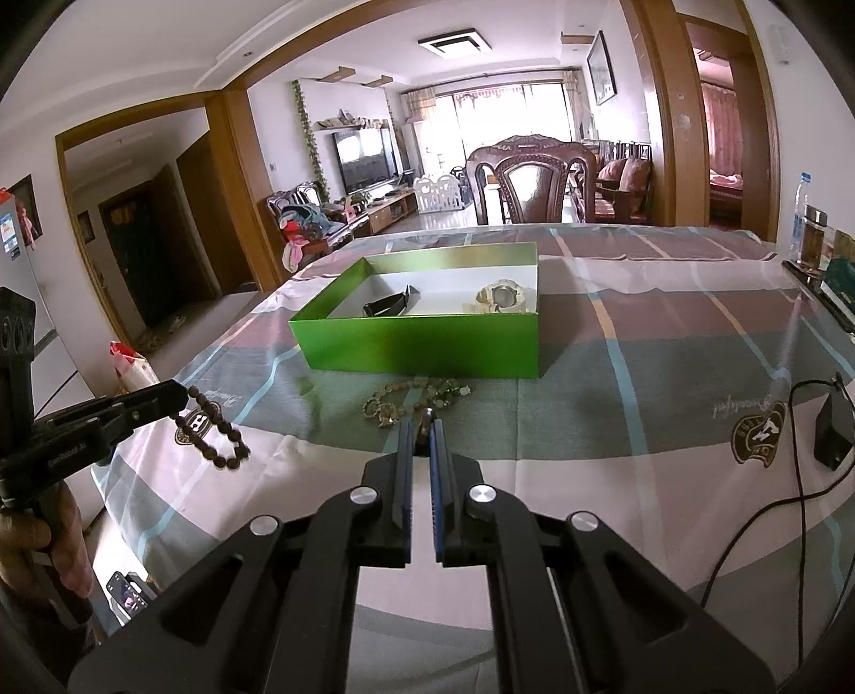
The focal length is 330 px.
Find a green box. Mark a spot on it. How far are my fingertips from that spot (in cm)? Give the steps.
Where the fingertips would meet: pixel (425, 438), depth ≈ 12.9 cm
Green box: pixel (479, 345), depth ≈ 30.3 cm
Ahead = object depth − fingertip depth = 30.3 − 12.9 = 17.4 cm
Right of the fingertips ≈ 5.2 cm
Down from the fingertips ≈ -3.8 cm
Total distance = √(ahead² + right² + down²) = √(17.4² + 5.2² + (-3.8)²) = 18.6 cm
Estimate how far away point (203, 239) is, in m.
3.393
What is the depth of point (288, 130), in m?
3.049
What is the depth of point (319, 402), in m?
0.349
